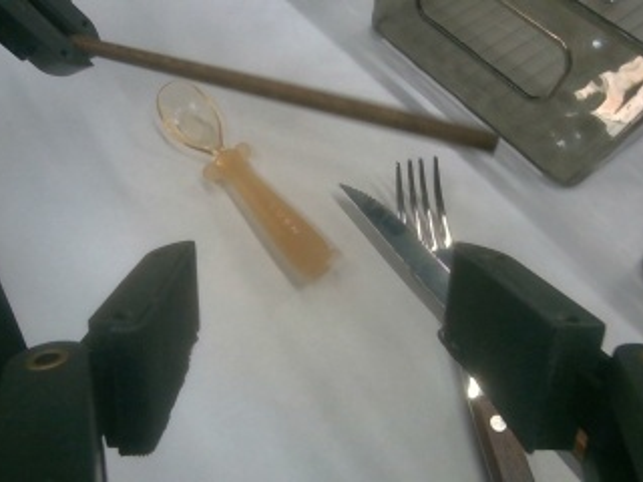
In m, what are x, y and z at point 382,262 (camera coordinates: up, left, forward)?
(-0.010, -0.028, 0.204)

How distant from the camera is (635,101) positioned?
0.569ft

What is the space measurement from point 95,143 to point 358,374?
180 millimetres

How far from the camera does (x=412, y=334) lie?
19.0cm

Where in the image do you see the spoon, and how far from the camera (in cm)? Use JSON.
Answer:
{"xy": [260, 205], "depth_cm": 19.9}

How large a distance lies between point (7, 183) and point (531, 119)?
26.3cm

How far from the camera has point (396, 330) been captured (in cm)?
19.1

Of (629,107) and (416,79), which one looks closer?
(629,107)

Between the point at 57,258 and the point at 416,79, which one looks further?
the point at 416,79

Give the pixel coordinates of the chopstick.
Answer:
(290,95)

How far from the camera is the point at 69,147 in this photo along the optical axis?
224mm

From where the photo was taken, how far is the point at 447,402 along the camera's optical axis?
0.587 ft

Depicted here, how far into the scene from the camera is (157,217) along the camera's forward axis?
0.683ft

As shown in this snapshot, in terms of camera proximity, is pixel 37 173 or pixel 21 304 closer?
pixel 21 304

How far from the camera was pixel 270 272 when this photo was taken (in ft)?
0.653

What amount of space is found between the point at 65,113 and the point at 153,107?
51mm

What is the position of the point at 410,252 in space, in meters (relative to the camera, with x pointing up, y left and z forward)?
(-0.005, -0.040, 0.204)

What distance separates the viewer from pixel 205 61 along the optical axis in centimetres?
25.5

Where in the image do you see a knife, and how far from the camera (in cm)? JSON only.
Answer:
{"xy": [404, 250], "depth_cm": 20.4}

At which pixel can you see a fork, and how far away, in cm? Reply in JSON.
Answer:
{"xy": [418, 205], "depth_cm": 21.8}

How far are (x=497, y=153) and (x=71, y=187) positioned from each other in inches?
8.67
